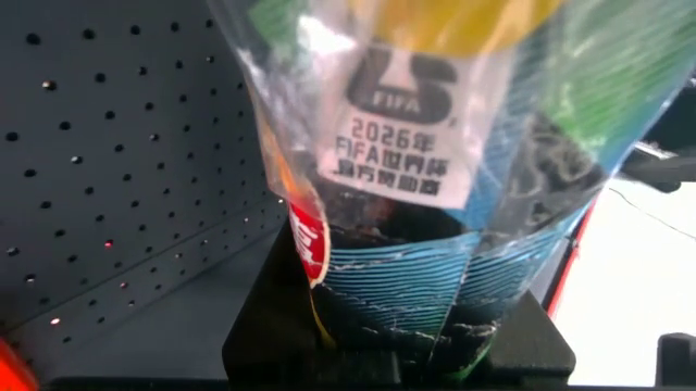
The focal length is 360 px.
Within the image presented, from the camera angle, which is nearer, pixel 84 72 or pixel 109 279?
pixel 84 72

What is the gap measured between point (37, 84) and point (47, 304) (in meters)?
0.157

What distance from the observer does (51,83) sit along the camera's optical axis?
0.648 feet

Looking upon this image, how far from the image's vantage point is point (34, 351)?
0.847ft

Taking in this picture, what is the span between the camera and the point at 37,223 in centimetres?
22.1

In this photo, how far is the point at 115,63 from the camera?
0.215 m

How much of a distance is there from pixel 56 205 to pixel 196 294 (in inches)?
6.55

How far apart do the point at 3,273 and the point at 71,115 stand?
109 mm

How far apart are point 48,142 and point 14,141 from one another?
0.015 meters

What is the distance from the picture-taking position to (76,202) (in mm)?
234

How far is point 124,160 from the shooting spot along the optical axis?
0.247m

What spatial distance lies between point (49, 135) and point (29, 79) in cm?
3.2

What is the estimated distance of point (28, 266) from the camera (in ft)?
0.752

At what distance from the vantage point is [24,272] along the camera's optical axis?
0.229 meters

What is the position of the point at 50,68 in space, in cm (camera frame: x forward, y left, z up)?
(19.2, 16.3, 7.3)

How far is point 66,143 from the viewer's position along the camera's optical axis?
0.702 ft

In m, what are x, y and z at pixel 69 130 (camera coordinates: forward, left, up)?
(0.212, 0.169, 0.043)

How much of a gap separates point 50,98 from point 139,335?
0.218 metres

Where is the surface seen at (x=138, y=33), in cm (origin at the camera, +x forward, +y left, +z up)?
(21.9, 13.1, 10.5)

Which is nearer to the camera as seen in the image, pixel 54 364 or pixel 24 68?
pixel 24 68
